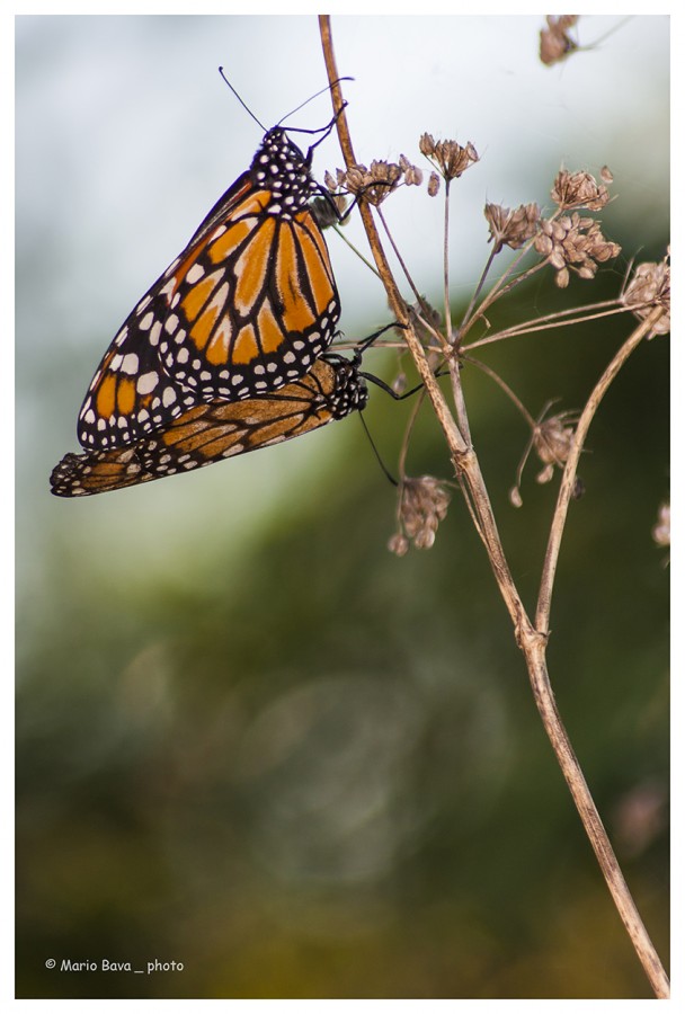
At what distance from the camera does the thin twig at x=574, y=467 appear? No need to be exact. about 166 millimeters
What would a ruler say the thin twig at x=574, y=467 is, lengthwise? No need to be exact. about 48 millimeters
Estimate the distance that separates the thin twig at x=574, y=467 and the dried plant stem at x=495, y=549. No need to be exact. about 17 millimeters
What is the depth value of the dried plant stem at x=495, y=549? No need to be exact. about 161 millimeters
